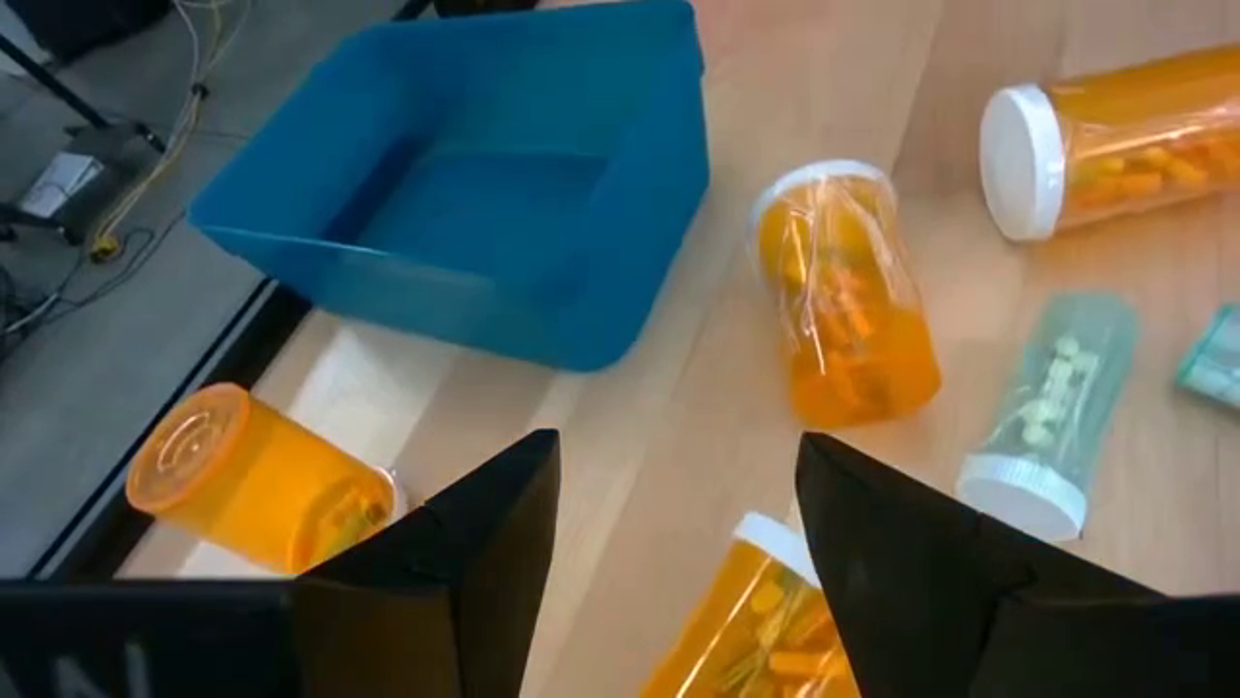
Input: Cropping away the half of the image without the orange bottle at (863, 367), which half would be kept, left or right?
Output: right
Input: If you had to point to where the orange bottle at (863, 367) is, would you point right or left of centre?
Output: right
